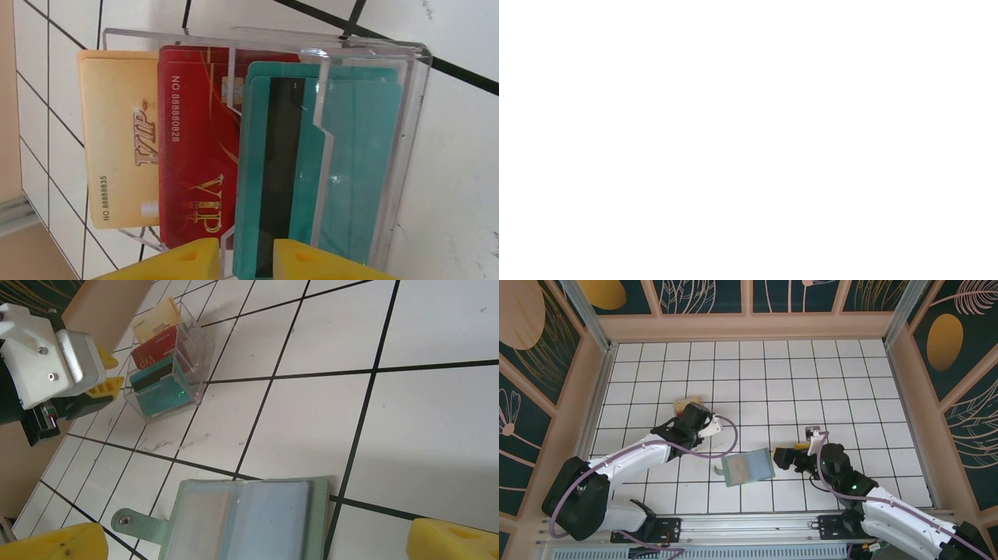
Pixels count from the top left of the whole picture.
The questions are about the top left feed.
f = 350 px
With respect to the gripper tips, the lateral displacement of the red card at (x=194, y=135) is 20mm to the left.
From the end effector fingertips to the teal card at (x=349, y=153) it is 54mm.
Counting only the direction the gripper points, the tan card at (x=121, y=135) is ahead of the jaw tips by 66mm.
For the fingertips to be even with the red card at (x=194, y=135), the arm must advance 53mm.
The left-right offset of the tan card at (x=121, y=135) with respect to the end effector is 55mm to the left.
